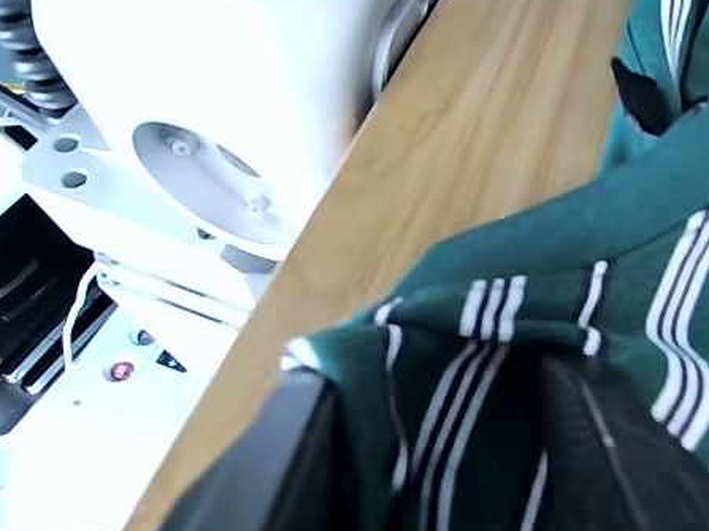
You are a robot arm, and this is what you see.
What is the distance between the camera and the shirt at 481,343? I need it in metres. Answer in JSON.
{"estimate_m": 0.085}
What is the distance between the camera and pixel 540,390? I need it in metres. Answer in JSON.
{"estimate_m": 0.080}
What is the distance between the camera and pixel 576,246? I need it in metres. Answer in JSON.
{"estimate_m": 0.104}
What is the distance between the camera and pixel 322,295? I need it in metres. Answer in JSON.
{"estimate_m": 0.109}
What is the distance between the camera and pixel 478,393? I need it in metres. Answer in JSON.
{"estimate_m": 0.081}
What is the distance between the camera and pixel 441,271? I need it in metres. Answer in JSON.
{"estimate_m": 0.103}
